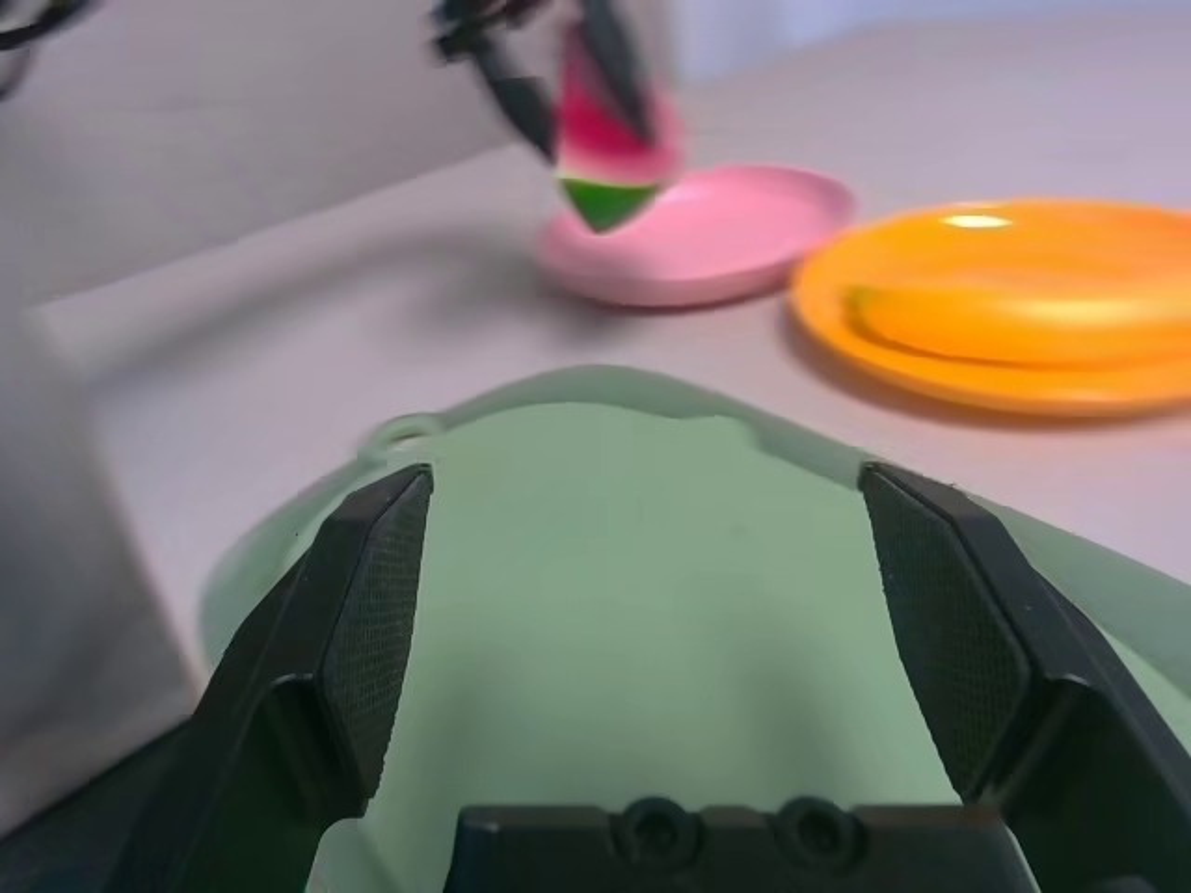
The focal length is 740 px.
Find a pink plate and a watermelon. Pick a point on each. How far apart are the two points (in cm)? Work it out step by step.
Pink plate: at (726, 233), depth ≈ 43.2 cm
Watermelon: at (615, 172), depth ≈ 30.3 cm
Difference in the image plane ≈ 7.2 cm
Depth difference = 43.2 - 30.3 = 12.9 cm
Straight-line distance = √(difference in the image plane² + depth difference²) = √(7.2² + 12.9²) = 14.8 cm
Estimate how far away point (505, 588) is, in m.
0.235
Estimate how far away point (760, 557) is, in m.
0.228
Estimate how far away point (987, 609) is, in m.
0.086
